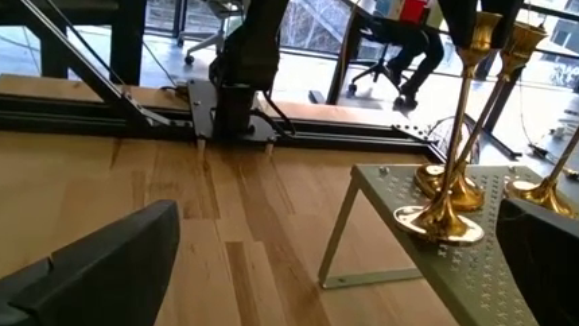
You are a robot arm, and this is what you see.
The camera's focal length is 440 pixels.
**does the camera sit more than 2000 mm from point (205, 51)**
Yes

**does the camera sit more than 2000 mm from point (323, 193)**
No

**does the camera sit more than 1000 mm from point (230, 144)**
No

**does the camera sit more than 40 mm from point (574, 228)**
Yes

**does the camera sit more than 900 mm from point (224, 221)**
No

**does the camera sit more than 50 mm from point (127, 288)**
Yes

